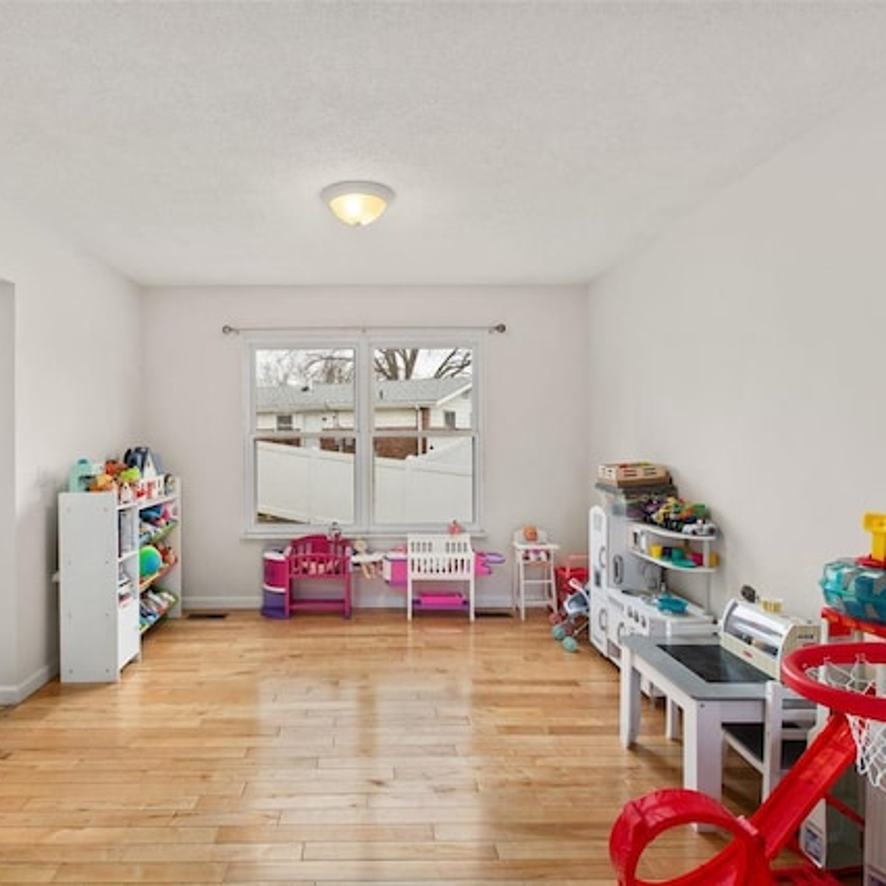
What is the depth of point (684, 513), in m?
3.12
